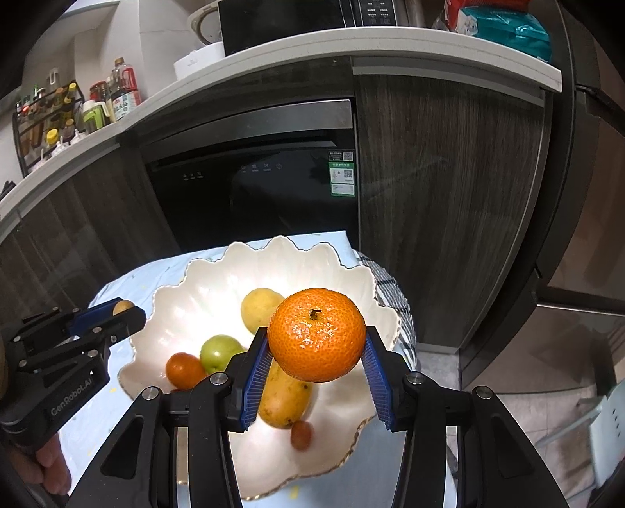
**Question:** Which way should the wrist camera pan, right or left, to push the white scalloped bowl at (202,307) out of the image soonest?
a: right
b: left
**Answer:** a

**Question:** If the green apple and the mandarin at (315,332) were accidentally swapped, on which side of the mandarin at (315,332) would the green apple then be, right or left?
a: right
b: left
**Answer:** a

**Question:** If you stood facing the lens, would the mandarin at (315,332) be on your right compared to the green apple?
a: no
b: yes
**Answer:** a

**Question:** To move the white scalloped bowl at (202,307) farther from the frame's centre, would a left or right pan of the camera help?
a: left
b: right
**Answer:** b

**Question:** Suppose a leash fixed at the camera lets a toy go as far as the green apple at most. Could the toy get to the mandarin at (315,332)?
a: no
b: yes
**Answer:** b

